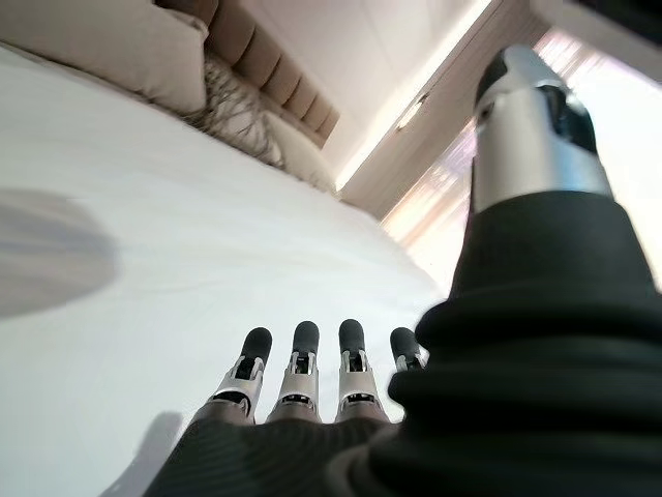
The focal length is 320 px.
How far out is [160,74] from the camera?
2.864 feet

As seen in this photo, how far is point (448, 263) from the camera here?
273.6 centimetres

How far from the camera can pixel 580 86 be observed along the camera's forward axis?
2137mm

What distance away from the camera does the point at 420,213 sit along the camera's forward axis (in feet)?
9.219

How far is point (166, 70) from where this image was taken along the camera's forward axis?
35.01 inches

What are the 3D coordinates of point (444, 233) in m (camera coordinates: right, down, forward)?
(1.019, -0.172, 2.729)

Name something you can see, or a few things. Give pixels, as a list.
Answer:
- padded headboard [259,74]

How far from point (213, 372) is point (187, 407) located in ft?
0.098

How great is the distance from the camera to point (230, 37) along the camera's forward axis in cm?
123.5

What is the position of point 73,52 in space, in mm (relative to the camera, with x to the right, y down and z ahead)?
(-537, -433, 689)

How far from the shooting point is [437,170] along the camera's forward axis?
271.0cm

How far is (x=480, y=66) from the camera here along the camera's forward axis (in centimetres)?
237.3
